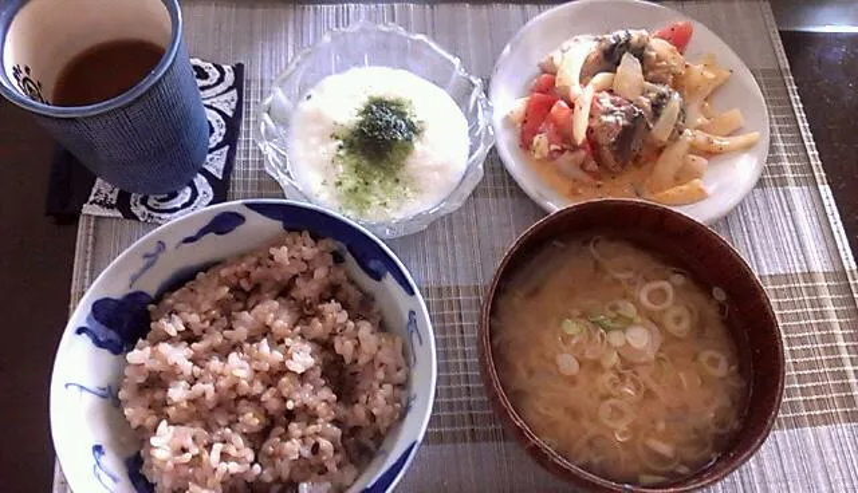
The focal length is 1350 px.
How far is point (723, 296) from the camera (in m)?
0.535
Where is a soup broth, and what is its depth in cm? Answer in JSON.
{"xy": [618, 362], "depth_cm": 52.8}
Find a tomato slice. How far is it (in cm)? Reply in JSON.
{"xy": [535, 117], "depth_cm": 59.3}
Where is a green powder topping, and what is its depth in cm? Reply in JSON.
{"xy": [376, 154], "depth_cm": 58.6}
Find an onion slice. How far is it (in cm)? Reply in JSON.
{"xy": [582, 115], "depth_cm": 58.3}
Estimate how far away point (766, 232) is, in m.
0.594
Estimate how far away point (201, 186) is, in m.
0.577
